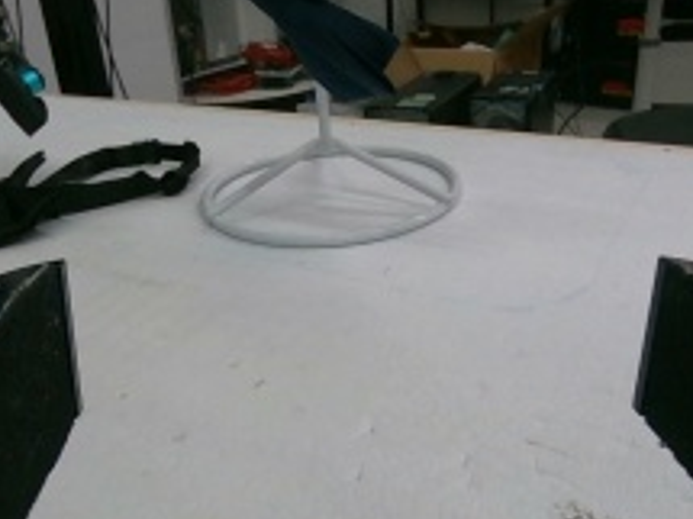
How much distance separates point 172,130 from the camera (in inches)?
20.40

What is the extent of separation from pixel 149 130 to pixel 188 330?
0.306 meters

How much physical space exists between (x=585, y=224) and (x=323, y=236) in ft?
0.381

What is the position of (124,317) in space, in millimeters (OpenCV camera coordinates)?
(-88, 23, 270)

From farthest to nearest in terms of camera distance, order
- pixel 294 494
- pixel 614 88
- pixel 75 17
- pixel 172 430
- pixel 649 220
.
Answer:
pixel 614 88, pixel 75 17, pixel 649 220, pixel 172 430, pixel 294 494

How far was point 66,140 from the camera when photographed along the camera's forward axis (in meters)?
0.515

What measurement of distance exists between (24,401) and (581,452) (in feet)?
0.502

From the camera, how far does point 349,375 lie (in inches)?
8.98

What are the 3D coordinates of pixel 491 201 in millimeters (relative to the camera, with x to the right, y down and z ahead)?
(70, -28, 353)

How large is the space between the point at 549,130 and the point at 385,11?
1.657 metres

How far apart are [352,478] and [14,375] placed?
122 millimetres

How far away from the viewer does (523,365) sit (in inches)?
9.00

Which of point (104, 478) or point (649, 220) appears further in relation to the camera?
point (649, 220)

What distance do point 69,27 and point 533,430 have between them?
4.836 feet

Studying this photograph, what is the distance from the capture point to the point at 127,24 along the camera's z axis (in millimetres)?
2552

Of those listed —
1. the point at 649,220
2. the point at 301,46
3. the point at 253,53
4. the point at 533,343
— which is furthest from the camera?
the point at 253,53

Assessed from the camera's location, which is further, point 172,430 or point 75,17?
point 75,17

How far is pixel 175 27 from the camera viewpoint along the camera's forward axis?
9.950ft

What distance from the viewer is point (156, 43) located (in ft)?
8.843

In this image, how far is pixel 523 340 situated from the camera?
0.795ft

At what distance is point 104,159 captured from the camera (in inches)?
16.98

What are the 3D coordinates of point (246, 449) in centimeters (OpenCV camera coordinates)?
(-2.9, 5.4, 19.8)
